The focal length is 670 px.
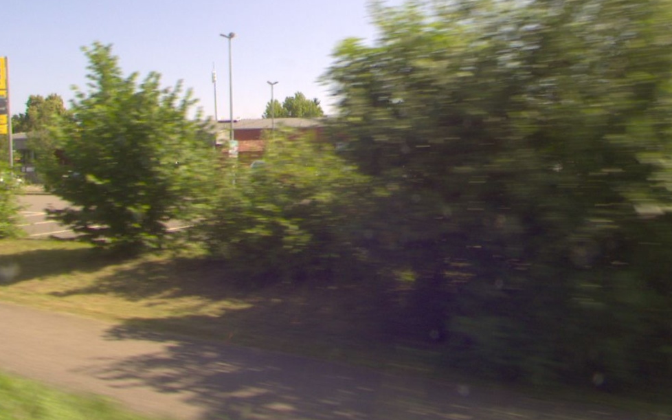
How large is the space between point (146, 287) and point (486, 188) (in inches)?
230

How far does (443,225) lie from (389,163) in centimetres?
117

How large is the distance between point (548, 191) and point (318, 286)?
175 inches

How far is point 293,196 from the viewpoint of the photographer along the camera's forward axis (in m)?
9.84

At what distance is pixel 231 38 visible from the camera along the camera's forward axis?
3624cm

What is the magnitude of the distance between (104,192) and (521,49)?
7.84 meters

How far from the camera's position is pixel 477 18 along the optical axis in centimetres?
594

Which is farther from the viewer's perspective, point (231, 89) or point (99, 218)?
point (231, 89)

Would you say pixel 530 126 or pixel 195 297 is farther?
pixel 195 297

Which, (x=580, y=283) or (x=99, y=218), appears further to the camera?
(x=99, y=218)

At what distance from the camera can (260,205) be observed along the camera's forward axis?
9.32 metres

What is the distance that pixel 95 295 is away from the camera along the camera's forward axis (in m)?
9.67

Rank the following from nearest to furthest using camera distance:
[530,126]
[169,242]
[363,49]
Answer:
[530,126] < [363,49] < [169,242]

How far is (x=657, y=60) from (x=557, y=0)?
141 centimetres

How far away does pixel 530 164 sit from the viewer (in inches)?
230

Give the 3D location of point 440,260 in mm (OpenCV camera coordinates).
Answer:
(949, 444, 6184)

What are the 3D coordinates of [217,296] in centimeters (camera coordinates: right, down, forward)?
(-158, 111, 913)

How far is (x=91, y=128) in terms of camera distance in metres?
11.8

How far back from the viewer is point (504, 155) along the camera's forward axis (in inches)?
229

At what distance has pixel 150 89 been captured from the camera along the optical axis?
12788 millimetres

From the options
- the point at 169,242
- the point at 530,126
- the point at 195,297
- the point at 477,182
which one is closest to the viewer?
the point at 477,182

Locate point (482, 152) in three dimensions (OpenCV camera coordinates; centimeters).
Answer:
(125, -48, 574)

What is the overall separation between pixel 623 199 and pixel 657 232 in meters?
0.32
